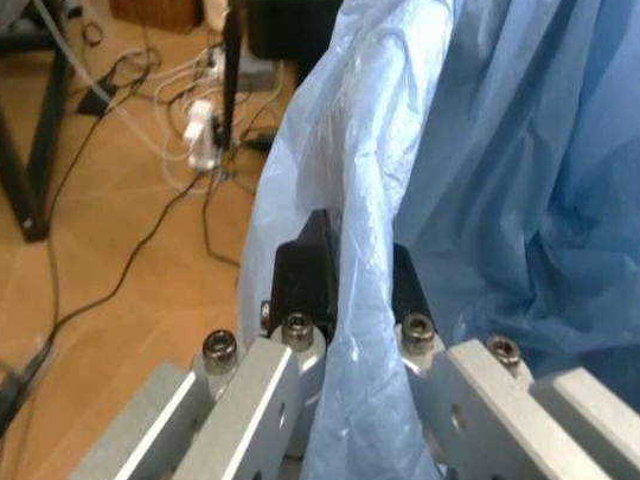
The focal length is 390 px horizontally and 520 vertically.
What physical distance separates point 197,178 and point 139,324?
0.444 metres

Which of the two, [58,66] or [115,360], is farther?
[58,66]

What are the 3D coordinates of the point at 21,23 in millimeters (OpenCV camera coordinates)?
(-1196, -652, 1473)

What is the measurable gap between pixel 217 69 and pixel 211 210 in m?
0.627

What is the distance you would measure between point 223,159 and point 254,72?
0.442 metres

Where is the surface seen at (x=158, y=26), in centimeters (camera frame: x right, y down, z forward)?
(-76.8, -75.7, 177.5)

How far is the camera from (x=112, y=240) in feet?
3.525

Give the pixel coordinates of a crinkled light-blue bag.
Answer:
[520,161]

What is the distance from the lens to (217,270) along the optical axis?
1072mm

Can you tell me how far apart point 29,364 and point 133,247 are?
0.329 meters

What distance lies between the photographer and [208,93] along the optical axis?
5.038ft

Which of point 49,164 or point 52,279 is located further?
point 49,164

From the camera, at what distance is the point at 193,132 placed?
1.191 meters

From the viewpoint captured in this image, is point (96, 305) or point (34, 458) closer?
point (34, 458)

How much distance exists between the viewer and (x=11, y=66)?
145.7cm

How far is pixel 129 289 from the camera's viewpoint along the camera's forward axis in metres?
0.994

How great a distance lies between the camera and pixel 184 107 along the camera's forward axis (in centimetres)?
146.2

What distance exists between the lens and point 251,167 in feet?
4.360
